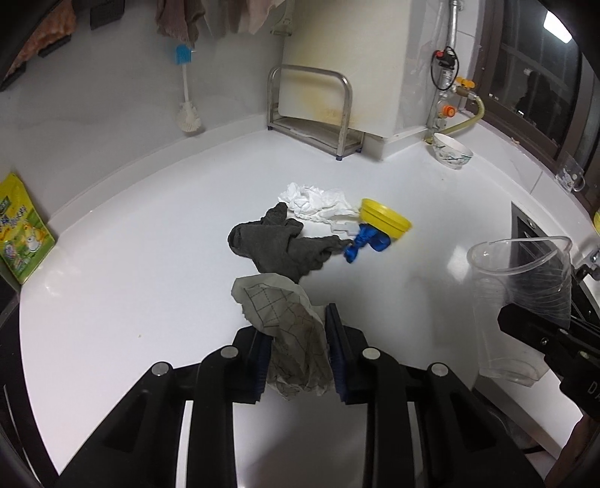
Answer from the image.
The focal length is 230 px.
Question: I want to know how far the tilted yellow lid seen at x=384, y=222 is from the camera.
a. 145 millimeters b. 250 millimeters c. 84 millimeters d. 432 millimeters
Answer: b. 250 millimeters

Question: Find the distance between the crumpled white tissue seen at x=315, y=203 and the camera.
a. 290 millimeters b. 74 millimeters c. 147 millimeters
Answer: a. 290 millimeters

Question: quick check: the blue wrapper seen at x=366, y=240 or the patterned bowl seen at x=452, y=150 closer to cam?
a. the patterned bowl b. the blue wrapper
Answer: b. the blue wrapper

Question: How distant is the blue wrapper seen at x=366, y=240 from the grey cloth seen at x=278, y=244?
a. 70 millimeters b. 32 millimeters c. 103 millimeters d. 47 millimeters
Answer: c. 103 millimeters

